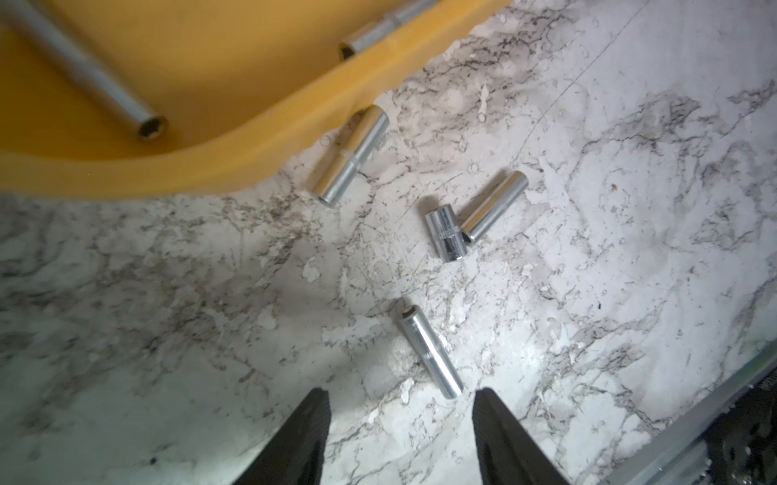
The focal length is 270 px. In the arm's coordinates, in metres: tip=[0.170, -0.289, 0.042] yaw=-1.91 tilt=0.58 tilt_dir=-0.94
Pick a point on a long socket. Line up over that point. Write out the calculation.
Long socket: at (430, 355)
Spot straight below the gripper: (371, 363)
Offset right in the picture ≈ 0.026 m
Offset up in the picture ≈ 0.003 m
Picture right, in the arm's axes = (cos(yaw), sin(yaw)) = (cos(-1.91), sin(-1.91)) = (-0.333, -0.943)
Picture up, in the arm's axes = (-sin(yaw), cos(yaw)) = (0.943, -0.333)
Move = offset right · picture right + offset up · picture up = 0.026 · (-0.333, -0.943) + 0.003 · (0.943, -0.333) = (-0.006, -0.026) m
Target = tip + move = (0.170, -0.289) + (-0.006, -0.026) = (0.164, -0.315) m
Length of the move = √((-0.006)² + (-0.026)²) = 0.027 m
Lined up already (within 0.02 m)? 0.027 ≥ 0.02, so no
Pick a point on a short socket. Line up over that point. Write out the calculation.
Short socket: at (445, 235)
Spot straight below the gripper: (371, 363)
Offset right in the picture ≈ 0.034 m
Offset up in the picture ≈ 0.056 m
Picture right, in the arm's axes = (cos(yaw), sin(yaw)) = (cos(-1.91), sin(-1.91)) = (-0.333, -0.943)
Picture up, in the arm's axes = (-sin(yaw), cos(yaw)) = (0.943, -0.333)
Move = offset right · picture right + offset up · picture up = 0.034 · (-0.333, -0.943) + 0.056 · (0.943, -0.333) = (0.041, -0.051) m
Target = tip + move = (0.170, -0.289) + (0.041, -0.051) = (0.211, -0.340) m
Length of the move = √(0.041² + (-0.051)²) = 0.065 m
Lined up already (within 0.02 m)? 0.065 ≥ 0.02, so no
